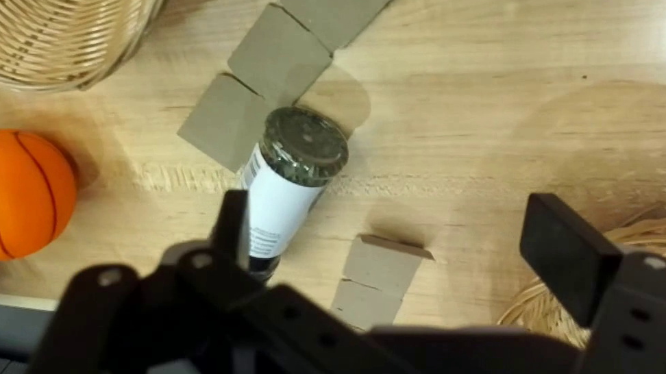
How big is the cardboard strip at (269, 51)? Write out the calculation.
Real span ≈ 4.4 cm
Opposite edges: (247, 33), (310, 85)
Span in the image = √((310 - 247)² + (85 - 33)²) = 82 px
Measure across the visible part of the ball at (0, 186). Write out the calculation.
Real span ≈ 8.3 cm
Opposite edges: (0, 129), (0, 259)
Span in the image = 259 - 129 = 130 px
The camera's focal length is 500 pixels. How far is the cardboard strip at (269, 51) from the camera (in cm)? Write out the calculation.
Distance from the camera = focal length × real span / span in the image = 500 × 4.4 / 82 = 26.8 cm
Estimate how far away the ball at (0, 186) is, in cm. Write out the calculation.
Distance from the camera = focal length × real span / span in the image = 500 × 8.3 / 130 = 31.9 cm
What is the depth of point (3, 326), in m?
2.586
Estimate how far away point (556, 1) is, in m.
0.224
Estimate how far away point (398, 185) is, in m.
0.300
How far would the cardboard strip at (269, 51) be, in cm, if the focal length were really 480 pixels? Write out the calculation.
Distance from the camera = focal length × real span / span in the image = 480 × 4.4 / 82 = 25.8 cm
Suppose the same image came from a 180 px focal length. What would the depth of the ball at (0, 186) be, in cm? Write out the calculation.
Distance from the camera = focal length × real span / span in the image = 180 × 8.3 / 130 = 11.5 cm
